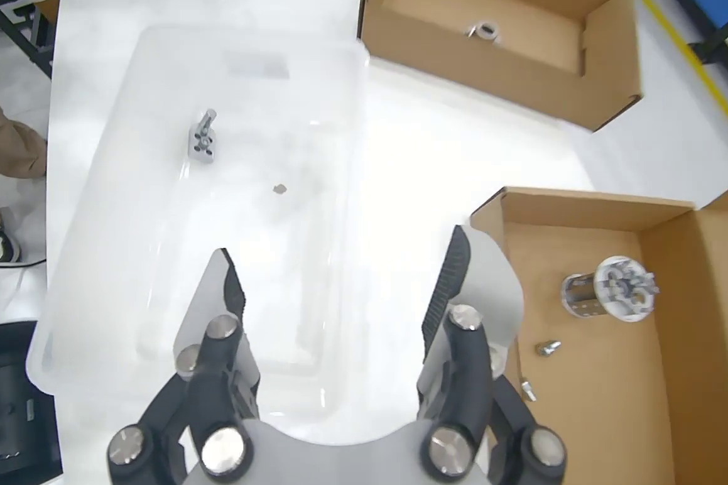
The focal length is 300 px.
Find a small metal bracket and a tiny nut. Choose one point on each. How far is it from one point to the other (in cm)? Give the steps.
Small metal bracket: at (201, 141), depth ≈ 31.4 cm
Tiny nut: at (279, 190), depth ≈ 31.5 cm
Offset across the image ≈ 9.8 cm
Depth offset = 31.5 − 31.4 = 0.1 cm
Distance = √(offset across the image² + depth offset²) = √(9.8² + 0.1²) = 9.8 cm
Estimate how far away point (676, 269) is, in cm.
28.3
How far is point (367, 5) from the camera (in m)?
0.321
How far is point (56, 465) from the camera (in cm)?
48.4
